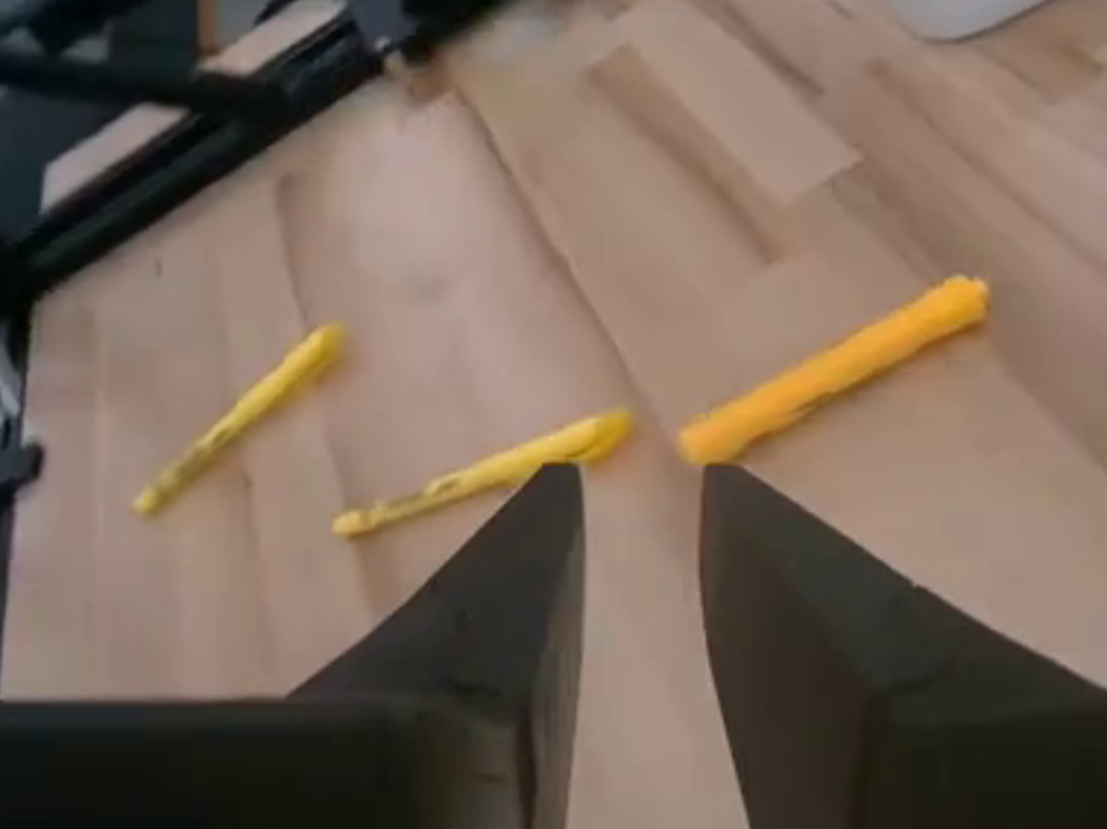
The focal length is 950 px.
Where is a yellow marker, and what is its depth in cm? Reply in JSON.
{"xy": [953, 306], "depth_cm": 33.1}
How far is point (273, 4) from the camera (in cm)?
77.2
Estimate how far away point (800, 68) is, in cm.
46.2
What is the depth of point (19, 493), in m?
0.53
